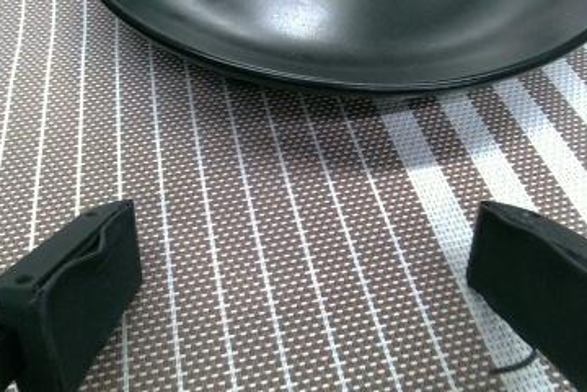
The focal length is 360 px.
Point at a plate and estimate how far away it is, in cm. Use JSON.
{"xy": [367, 40], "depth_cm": 13.4}
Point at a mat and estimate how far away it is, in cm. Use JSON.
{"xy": [269, 229], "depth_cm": 10.3}
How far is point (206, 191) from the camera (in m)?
0.109
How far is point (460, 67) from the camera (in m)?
0.105
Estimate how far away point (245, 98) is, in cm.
12.6
